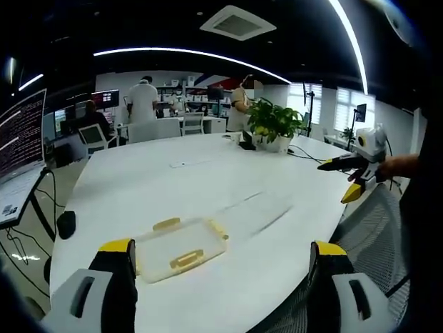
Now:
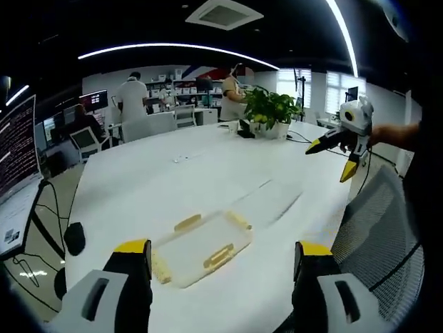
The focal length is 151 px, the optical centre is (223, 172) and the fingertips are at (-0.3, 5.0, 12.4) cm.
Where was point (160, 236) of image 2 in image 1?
[141, 234]
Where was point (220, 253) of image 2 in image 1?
[187, 256]
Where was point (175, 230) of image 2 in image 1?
[154, 229]
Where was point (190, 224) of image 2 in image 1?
[169, 226]
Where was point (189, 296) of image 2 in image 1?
[154, 291]
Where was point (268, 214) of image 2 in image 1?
[252, 225]
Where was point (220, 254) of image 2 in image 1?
[188, 257]
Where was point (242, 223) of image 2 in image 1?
[219, 232]
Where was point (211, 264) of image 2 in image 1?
[178, 265]
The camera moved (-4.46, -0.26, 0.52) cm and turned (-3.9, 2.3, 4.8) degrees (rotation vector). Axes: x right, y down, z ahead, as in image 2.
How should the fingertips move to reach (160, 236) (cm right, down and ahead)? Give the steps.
In image 1: (141, 234)
Lens distortion: too large to triangulate
Estimated depth ≈ 26.3 cm
Right of the camera ≈ -12.7 cm
Down from the camera ≈ 12.9 cm
Offset = (right, down, depth) − fingertips = (-12.7, 12.9, 26.3) − (-0.3, 5.0, 12.4) = (-12.4, 7.9, 13.9) cm
Between the fingers? no
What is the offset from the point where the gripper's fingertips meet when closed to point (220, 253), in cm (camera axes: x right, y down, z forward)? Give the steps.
In image 1: (187, 256)
Lens distortion: large, but it has little effect on this depth
Corrected for the turn = (187, 256) rotated by (3.9, -2.3, -4.8) degrees = (189, 247)
Shift in x = 189 − 220 = -31 px
Pixels from centre = 189 − 223 = -34 px
Depth = (focal length × move right − pixels from centre × move ahead) / shift = (151 × (-4.46) − (-34) × 0.52) / (-31) = (-673.46 − (-17.68)) / (-31) = -655.78 / (-31) = 21.2 cm
Right of the camera ≈ -0.6 cm
Down from the camera ≈ 12.7 cm
Offset = (right, down, depth) − fingertips = (-0.6, 12.7, 21.2) − (-0.3, 5.0, 12.4) = (-0.3, 7.7, 8.8) cm
Between the fingers? no
